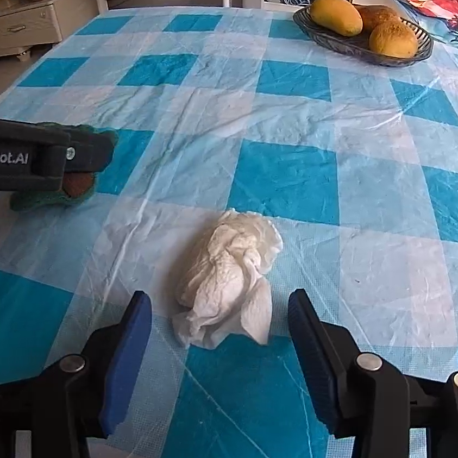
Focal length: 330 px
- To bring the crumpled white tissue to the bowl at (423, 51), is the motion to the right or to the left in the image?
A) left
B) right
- B)
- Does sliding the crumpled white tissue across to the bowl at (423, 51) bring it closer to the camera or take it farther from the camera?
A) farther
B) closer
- A)
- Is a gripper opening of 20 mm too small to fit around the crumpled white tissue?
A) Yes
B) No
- A)
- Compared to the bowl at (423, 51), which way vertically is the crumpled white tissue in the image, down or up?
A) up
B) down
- B)
